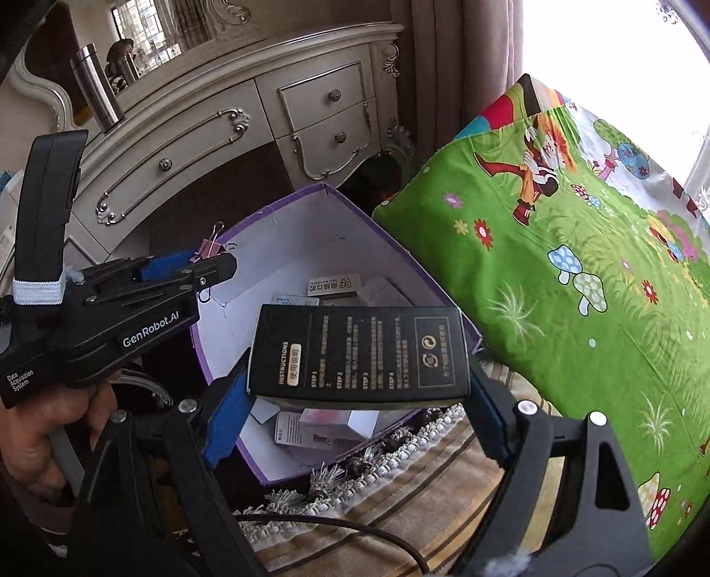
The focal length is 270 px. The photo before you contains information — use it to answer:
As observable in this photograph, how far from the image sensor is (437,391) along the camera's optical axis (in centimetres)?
8.6

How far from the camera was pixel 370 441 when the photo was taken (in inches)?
7.49

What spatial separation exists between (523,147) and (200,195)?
1026mm

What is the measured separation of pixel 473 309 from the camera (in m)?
0.246

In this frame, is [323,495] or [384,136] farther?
[384,136]

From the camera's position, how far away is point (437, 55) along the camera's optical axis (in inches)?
18.07

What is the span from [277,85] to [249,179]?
62.9 cm

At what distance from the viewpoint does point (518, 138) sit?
1.074 ft

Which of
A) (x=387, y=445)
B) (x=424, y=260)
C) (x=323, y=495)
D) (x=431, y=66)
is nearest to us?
(x=323, y=495)

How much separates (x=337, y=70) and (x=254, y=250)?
16.31 inches

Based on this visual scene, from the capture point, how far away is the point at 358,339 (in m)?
0.098

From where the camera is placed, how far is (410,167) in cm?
75.2

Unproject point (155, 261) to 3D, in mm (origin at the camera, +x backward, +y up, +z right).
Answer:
(-155, 10, -146)

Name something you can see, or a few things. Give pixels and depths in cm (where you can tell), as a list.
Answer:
- fringed striped cloth (400, 480): 13.0 cm
- steel flask (96, 84)
- black cable (333, 522)
- purple box (400, 249): 29.2 cm
- black carton (360, 351): 9.6 cm

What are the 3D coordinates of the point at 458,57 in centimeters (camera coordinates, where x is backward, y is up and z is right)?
(-43.7, 49.2, 22.3)

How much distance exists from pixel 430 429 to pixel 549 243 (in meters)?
0.258

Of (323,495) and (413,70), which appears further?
(413,70)

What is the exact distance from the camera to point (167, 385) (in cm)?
81.5
